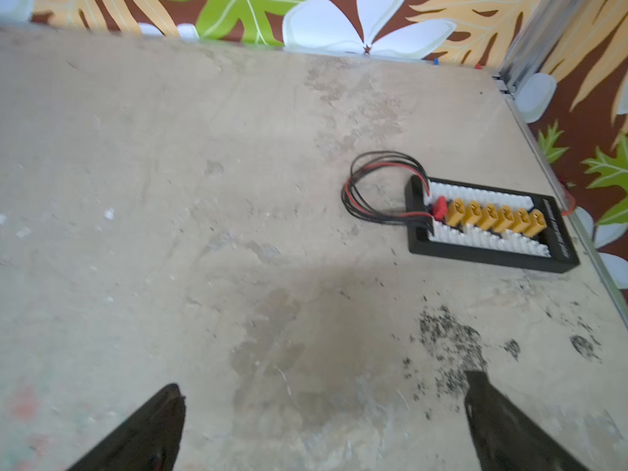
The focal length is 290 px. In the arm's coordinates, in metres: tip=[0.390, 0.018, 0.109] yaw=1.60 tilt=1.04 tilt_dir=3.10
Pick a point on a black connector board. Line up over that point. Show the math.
Black connector board: pixel (489, 223)
Going straight down, the gripper lands at: (304, 416)
Offset right in the image ≈ 0.147 m
Offset up in the image ≈ 0.132 m
Image right, in the arm's axes = (cos(yaw), sin(yaw)) = (cos(1.60), sin(1.60)) = (-0.029, 1.000)
Image up, in the arm's axes = (-sin(yaw), cos(yaw)) = (-1.000, -0.029)
Move = offset right · image right + offset up · image up = 0.147 · (-0.029, 1.000) + 0.132 · (-1.000, -0.029) = (-0.136, 0.143) m
Goal = tip + move = (0.390, 0.018) + (-0.136, 0.143) = (0.254, 0.161) m
Distance to move = √((-0.136)² + 0.143²) = 0.197 m
Lined up to begin with (within 0.02 m)? 0.197 ≥ 0.02, so no
